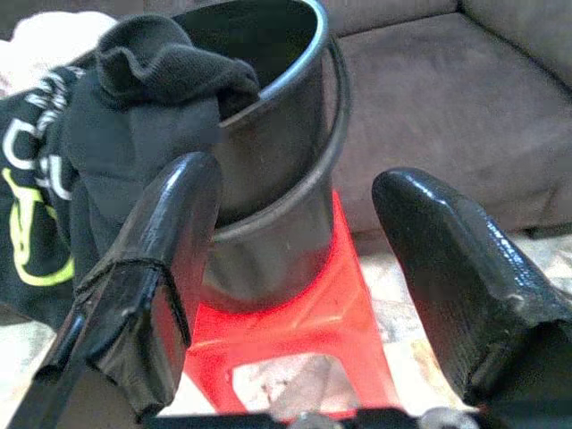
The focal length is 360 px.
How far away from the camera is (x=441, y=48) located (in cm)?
78.6

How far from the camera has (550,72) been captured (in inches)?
24.87

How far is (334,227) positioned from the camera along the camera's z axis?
37.3 centimetres

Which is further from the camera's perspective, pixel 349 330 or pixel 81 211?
pixel 349 330

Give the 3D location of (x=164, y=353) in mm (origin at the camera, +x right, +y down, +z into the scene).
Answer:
(-21, 25, 64)

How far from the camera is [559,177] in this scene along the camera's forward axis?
594 millimetres

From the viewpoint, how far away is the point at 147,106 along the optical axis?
0.594 ft

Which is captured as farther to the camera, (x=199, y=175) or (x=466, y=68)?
(x=466, y=68)

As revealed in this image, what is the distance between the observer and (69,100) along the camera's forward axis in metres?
0.234

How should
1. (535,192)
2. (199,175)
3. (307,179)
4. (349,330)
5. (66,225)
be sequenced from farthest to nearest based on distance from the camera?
(535,192) > (349,330) > (307,179) > (66,225) > (199,175)

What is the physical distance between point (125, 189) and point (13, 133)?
108 mm

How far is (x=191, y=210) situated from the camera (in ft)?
0.245

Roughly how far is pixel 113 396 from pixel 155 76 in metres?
0.146

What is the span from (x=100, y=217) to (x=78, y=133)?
0.044m

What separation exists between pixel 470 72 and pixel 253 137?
64.7cm

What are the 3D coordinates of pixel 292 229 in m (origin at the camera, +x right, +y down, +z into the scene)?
(0.005, 0.013, 0.279)

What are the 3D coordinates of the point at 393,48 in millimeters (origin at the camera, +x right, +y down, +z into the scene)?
(255, -387, 847)

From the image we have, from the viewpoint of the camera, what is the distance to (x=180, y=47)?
16.8cm

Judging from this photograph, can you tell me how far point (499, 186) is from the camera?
0.605 metres

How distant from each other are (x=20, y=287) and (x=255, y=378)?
0.592 meters

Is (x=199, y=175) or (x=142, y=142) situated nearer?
(x=199, y=175)

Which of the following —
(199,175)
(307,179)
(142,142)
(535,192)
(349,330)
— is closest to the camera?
(199,175)

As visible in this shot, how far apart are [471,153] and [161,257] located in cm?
63.0
